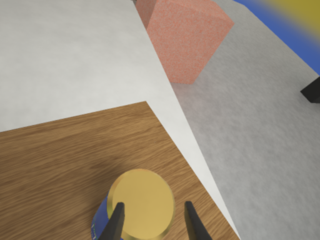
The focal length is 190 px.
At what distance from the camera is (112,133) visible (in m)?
0.342

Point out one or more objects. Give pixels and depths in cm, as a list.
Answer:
- can (140, 206): 16.5 cm

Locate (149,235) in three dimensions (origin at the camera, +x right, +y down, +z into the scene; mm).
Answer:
(-9, 96, 154)

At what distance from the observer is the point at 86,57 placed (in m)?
0.440

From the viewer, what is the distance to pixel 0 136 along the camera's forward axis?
0.268m

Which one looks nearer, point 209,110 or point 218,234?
point 218,234

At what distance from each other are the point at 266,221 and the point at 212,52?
3.925 feet

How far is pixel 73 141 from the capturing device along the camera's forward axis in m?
0.306

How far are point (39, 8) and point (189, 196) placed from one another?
1.899 feet

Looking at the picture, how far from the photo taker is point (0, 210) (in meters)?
0.221

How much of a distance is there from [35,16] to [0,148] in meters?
0.367

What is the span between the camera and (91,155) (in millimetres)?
303

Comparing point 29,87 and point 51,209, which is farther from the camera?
point 29,87

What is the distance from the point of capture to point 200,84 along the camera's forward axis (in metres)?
1.763

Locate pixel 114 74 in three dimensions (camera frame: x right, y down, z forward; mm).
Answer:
(-107, -107, 442)

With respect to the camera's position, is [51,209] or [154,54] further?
[154,54]

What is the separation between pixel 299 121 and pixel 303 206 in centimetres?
115.0

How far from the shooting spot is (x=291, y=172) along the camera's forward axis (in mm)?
1497
